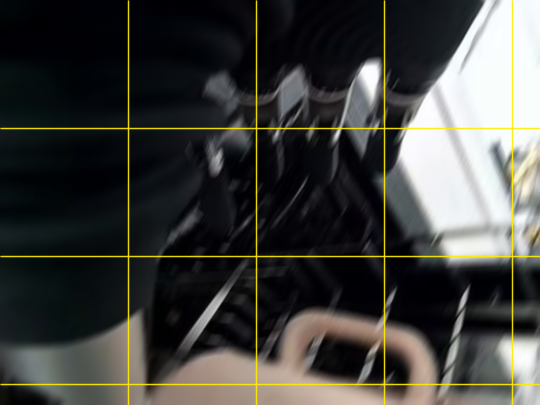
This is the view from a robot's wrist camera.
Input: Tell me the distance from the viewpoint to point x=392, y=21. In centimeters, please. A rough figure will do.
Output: Around 8 cm
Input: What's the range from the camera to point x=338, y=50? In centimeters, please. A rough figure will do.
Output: Around 8 cm
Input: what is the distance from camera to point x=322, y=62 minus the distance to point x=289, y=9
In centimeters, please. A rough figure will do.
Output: Around 2 cm
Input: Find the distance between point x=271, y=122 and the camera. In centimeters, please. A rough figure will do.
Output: Around 15 cm
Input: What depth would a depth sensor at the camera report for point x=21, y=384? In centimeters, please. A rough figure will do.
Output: Around 7 cm
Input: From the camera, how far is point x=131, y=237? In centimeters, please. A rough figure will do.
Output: Around 7 cm
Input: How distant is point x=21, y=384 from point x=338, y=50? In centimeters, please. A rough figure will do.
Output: Around 9 cm
